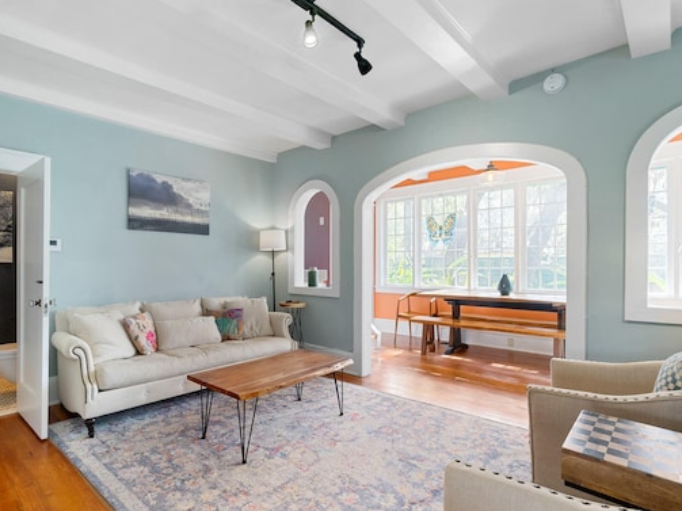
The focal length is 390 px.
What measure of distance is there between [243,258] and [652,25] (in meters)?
4.18

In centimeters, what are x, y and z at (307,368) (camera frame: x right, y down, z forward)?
(-27, 86, 296)

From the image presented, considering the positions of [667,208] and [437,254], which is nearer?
[667,208]

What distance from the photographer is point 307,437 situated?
2733 millimetres

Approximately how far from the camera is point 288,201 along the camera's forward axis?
5.15m

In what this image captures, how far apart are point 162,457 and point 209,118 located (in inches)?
124

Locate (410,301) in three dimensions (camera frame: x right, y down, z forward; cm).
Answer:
(111, 76, 653)

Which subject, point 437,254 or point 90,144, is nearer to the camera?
point 90,144

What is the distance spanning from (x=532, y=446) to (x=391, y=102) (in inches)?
121

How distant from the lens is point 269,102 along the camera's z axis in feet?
12.2

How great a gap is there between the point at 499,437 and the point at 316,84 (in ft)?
9.78

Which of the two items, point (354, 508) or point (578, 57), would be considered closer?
point (354, 508)

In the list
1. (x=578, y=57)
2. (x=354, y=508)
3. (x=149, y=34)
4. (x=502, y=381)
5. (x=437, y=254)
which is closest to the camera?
(x=354, y=508)

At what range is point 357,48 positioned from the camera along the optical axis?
283cm

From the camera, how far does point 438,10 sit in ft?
7.88

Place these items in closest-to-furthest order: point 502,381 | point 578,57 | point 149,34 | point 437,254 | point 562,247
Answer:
point 149,34 → point 578,57 → point 502,381 → point 562,247 → point 437,254

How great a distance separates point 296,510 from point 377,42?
115 inches

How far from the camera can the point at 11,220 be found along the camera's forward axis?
4.21m

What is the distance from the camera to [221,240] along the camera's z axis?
4.70 metres

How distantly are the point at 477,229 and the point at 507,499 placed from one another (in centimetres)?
555

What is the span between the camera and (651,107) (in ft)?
9.63

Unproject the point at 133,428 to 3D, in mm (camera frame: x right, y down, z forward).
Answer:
(-1563, 1306, 2784)

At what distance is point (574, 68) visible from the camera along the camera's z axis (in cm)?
324
